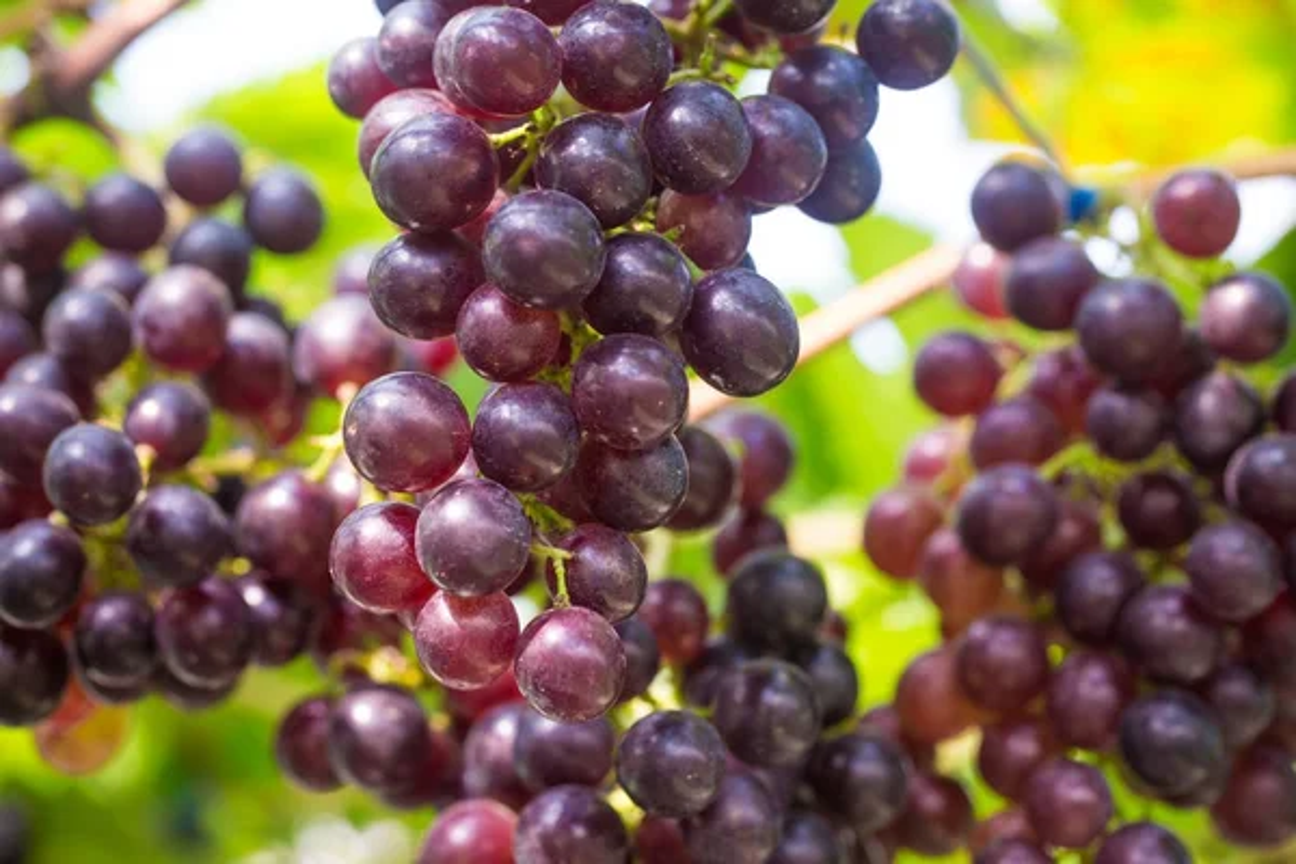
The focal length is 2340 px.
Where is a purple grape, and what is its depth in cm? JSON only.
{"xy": [739, 333], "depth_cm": 37.0}
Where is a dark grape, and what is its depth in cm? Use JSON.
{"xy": [407, 433], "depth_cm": 36.3}
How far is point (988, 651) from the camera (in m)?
0.491
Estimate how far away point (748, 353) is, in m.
0.370
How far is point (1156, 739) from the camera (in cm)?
46.1
